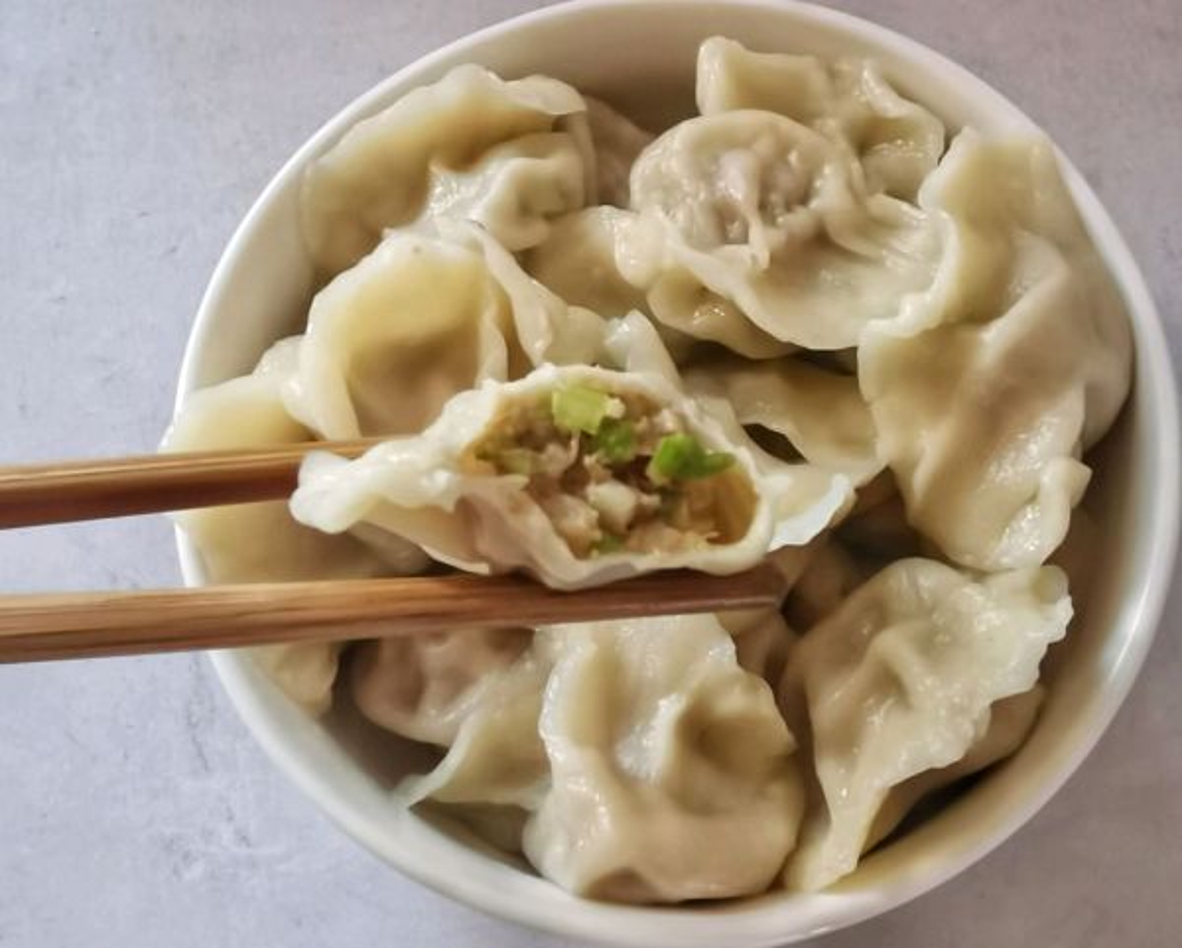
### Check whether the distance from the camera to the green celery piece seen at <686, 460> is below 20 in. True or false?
true

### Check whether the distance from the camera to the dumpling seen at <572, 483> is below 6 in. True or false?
false

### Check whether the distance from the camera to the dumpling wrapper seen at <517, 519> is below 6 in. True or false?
false

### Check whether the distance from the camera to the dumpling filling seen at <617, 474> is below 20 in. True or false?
true

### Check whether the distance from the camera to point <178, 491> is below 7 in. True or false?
false

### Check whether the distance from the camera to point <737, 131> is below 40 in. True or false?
true

